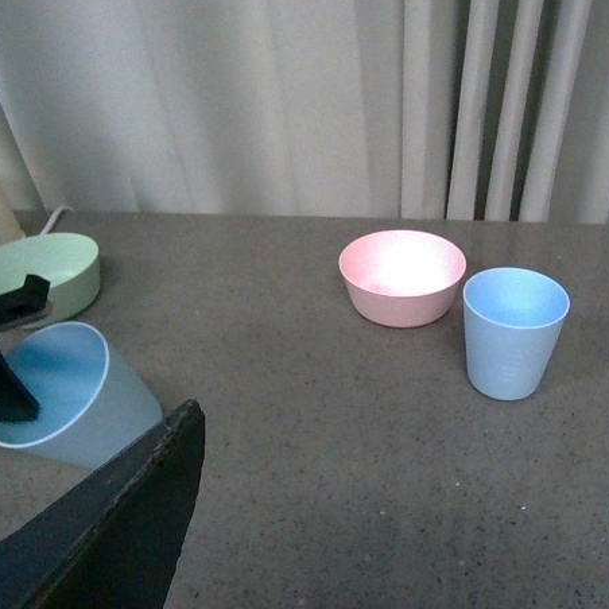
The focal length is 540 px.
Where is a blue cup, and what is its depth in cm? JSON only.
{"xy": [516, 306], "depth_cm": 43.4}
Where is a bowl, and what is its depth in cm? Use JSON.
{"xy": [402, 275], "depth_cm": 55.9}
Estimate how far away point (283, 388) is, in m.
0.432
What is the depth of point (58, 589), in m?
0.061
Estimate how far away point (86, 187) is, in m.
0.729
